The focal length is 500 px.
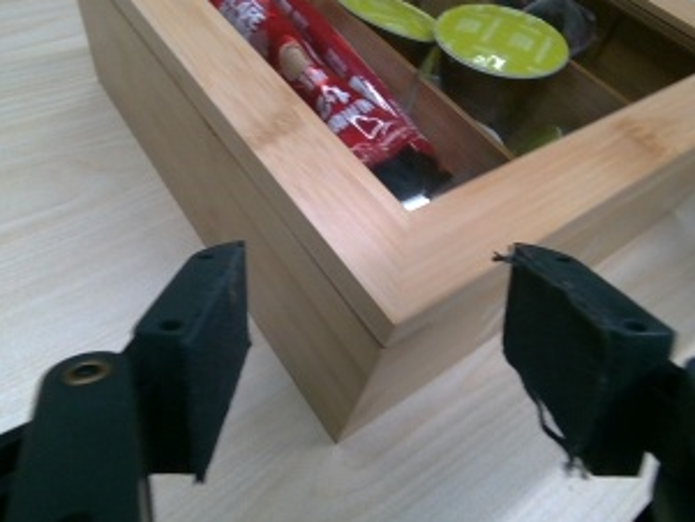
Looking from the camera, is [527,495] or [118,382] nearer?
[118,382]

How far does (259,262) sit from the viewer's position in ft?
0.54

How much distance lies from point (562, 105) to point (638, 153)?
6.8 centimetres

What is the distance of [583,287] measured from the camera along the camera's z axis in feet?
0.27

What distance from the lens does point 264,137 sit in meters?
0.14

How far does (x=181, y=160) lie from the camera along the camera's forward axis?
7.58 inches

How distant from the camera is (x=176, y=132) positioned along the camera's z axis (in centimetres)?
18.3

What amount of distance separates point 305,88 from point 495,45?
81 mm

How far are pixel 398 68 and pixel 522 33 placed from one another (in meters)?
0.06

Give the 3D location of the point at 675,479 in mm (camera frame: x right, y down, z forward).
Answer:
(43, 29, 66)

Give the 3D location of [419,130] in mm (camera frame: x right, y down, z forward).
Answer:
(26, -48, 185)

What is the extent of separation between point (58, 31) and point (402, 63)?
22.4 cm

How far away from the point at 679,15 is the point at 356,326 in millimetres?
218

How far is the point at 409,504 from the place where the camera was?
0.17 metres

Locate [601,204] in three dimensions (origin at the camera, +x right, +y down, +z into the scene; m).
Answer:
(0.071, -0.016, 0.142)

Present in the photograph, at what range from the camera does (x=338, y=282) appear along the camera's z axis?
0.398 ft

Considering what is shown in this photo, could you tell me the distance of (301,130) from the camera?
0.454ft

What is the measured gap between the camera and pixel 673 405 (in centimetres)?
6.8

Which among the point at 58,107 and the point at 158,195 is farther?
the point at 58,107

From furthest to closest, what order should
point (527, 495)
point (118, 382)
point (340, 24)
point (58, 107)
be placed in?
point (58, 107)
point (340, 24)
point (527, 495)
point (118, 382)

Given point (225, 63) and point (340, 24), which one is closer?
point (225, 63)

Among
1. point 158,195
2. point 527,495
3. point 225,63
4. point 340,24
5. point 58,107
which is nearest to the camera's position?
point 225,63

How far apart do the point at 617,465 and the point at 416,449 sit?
113 mm
